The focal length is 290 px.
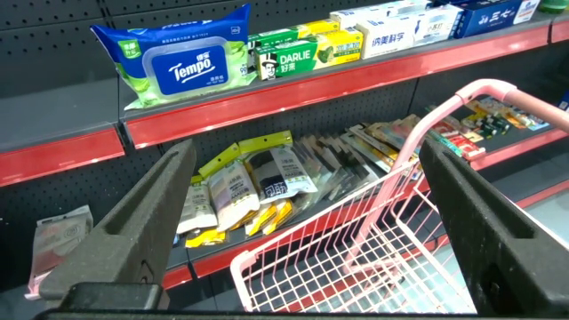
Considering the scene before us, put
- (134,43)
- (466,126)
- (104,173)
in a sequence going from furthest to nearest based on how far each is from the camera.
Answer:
(466,126), (104,173), (134,43)

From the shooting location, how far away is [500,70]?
114.7cm

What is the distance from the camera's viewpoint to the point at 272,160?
79.0cm

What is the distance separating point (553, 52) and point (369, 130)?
0.933 metres

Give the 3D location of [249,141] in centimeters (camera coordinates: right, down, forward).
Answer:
(-10.7, -4.8, 85.5)

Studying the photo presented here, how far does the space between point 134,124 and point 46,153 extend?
0.111m

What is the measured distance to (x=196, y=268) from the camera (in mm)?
707

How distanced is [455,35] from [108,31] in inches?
25.51

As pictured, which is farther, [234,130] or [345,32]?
[234,130]

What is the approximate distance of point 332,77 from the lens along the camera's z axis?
1.657 feet

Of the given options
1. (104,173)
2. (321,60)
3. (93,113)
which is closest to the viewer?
(93,113)

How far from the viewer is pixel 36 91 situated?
18.24 inches

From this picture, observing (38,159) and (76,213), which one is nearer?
(38,159)

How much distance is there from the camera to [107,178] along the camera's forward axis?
0.771 m

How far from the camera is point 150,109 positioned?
0.406 meters

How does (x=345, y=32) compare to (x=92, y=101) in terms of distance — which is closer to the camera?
(x=92, y=101)

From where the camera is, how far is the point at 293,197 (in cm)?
80.6

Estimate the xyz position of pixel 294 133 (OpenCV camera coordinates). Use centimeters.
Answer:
(2.8, -7.8, 94.0)

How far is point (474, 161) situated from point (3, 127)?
3.398 feet

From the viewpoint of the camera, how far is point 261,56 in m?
0.453

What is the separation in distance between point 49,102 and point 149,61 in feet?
0.666

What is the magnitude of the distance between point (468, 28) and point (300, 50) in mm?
380

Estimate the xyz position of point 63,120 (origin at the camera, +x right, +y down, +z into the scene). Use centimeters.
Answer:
(-30.7, -5.2, 39.9)
